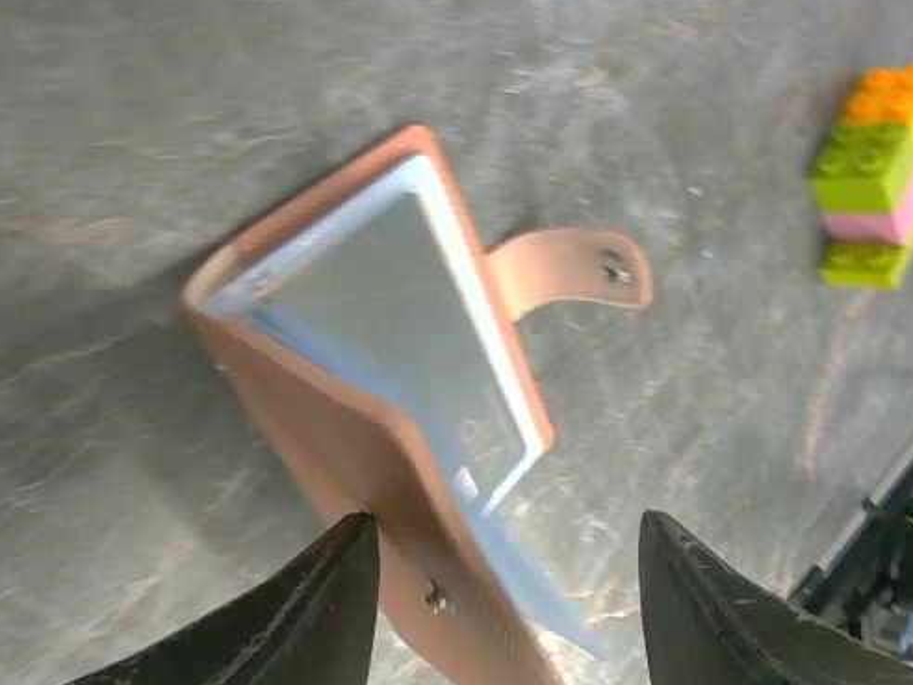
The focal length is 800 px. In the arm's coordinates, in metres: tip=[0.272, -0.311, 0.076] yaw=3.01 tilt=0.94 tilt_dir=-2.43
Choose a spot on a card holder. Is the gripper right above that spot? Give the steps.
Card holder: at (349, 414)
Spot straight below the gripper: (324, 455)
Offset right in the picture: about -0.031 m (measured parallel to the ground, though from here the point appears right of the landing spot)
Offset up in the picture: about 0.025 m
Picture right, in the arm's axes = (cos(yaw), sin(yaw)) = (cos(3.01), sin(3.01)) = (-0.991, 0.131)
Picture up, in the arm's axes = (-sin(yaw), cos(yaw)) = (-0.131, -0.991)
Move = offset right * picture right + offset up * picture up = -0.031 * (-0.991, 0.131) + 0.025 * (-0.131, -0.991) = (0.027, -0.029) m
Target = tip + move = (0.272, -0.311) + (0.027, -0.029) = (0.299, -0.340) m
Length of the move = sqrt(0.027^2 + (-0.029)^2) = 0.040 m
Lined up (within 0.02 m)? 0.040 >= 0.02, so no
